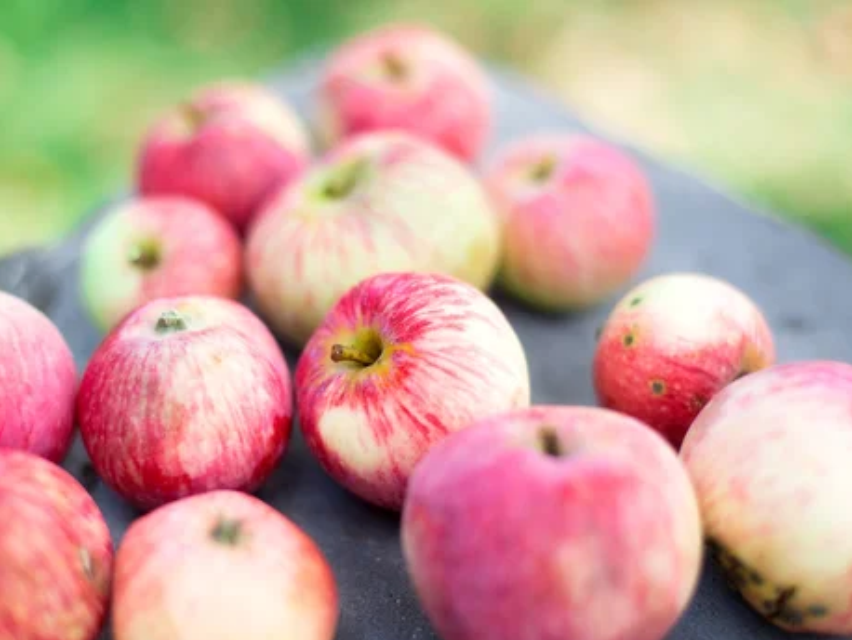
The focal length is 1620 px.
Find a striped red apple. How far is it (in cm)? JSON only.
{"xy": [402, 376], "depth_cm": 41.3}
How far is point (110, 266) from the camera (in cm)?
50.8
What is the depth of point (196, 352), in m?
0.420
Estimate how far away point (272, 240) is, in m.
0.490
